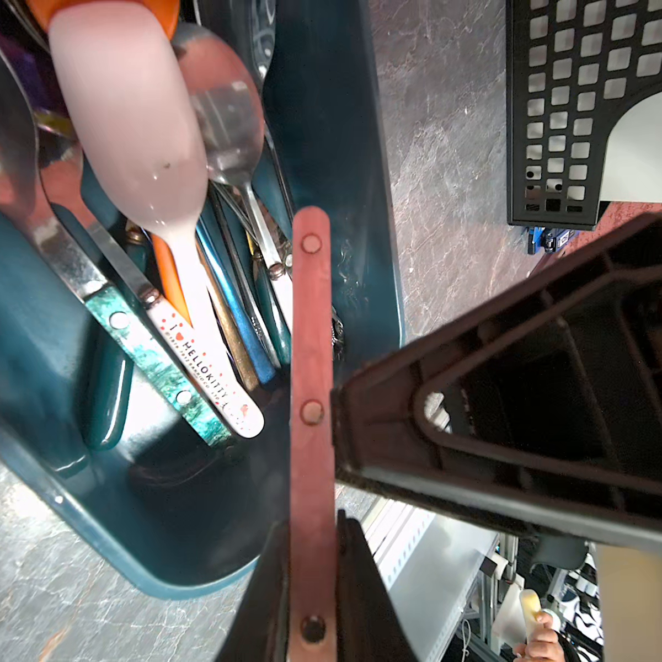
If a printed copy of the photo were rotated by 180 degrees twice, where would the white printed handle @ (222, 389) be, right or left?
left
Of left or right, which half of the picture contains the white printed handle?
left
